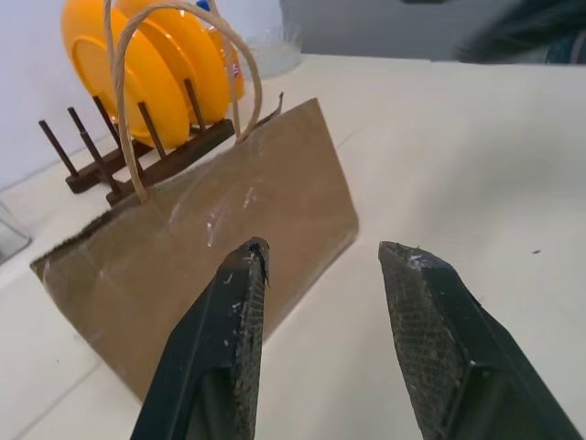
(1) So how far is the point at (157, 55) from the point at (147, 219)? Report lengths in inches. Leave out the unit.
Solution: 10.5
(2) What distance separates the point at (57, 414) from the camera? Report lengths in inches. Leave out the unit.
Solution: 9.6
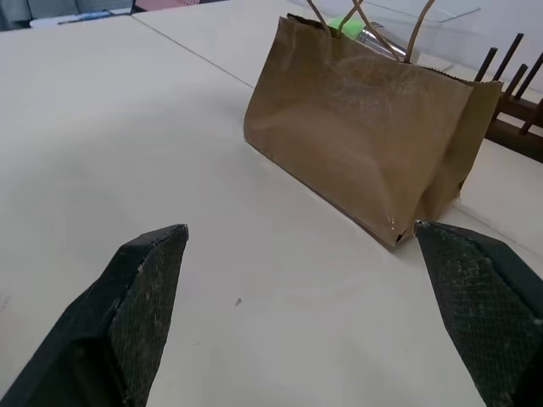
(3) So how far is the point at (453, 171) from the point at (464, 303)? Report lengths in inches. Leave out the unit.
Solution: 7.5
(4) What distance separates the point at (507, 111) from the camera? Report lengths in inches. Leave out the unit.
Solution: 17.6
